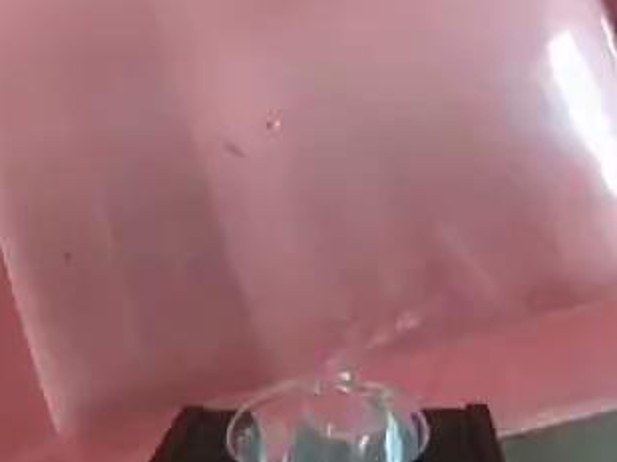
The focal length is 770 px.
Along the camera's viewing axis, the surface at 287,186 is 13.3 inches out.
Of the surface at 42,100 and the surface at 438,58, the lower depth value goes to the surface at 438,58.
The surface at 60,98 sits 14.6 inches from the camera.
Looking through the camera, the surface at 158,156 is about 14.1 inches away.
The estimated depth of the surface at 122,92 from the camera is 14.2 inches.
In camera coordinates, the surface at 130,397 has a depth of 14.7 inches.
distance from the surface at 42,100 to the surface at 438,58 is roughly 7.4 inches
